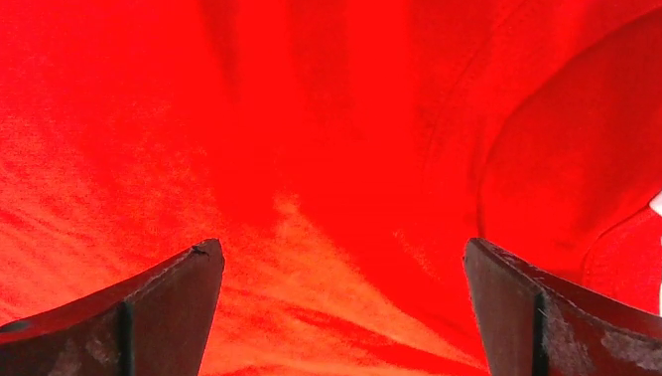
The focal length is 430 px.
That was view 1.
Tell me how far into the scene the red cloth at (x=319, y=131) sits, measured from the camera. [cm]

Around 16 cm

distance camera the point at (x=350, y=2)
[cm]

Around 14 cm

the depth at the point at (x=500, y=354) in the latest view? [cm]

Around 11 cm

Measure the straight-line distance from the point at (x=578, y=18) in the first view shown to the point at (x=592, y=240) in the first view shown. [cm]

Around 8 cm

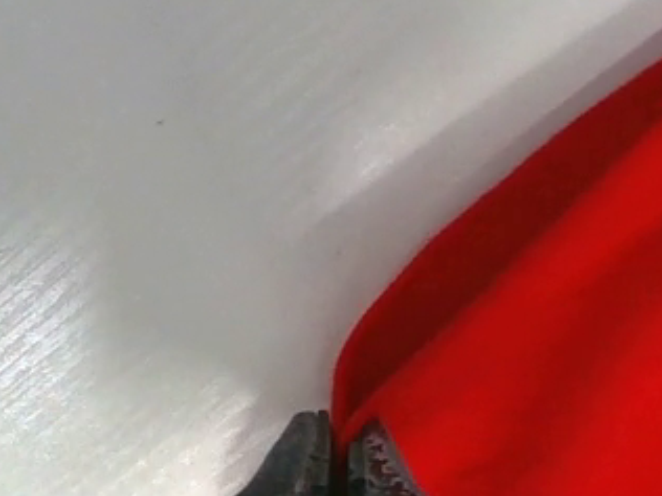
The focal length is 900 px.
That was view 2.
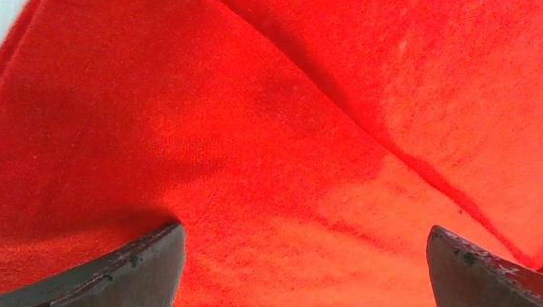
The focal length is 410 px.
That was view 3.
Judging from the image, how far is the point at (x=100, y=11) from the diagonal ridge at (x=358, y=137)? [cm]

Around 9 cm

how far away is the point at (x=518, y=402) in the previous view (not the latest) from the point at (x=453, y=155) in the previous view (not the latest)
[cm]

Around 4 cm

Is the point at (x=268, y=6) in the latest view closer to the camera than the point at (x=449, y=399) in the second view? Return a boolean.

True

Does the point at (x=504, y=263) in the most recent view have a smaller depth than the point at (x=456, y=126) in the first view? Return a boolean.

True

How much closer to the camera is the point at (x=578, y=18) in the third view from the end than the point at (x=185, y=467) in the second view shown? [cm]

3 cm

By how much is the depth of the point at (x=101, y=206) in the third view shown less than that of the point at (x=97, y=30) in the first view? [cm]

3 cm

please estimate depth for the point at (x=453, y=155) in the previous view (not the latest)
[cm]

Around 14 cm

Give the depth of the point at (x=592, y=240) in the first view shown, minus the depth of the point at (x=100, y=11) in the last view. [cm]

5 cm

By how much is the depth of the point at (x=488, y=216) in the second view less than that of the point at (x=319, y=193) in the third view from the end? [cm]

4 cm

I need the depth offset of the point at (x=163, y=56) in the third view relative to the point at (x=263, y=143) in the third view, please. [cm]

Around -3 cm

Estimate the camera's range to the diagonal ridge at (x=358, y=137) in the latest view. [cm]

Around 16 cm

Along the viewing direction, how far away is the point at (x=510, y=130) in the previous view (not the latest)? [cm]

Around 14 cm

